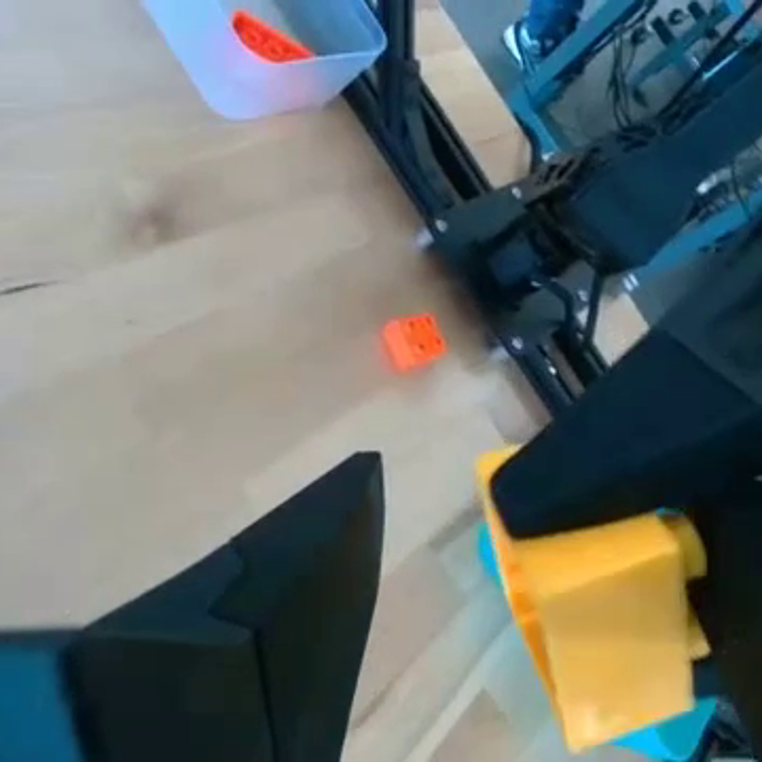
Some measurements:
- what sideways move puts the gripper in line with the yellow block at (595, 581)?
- right 0.007 m
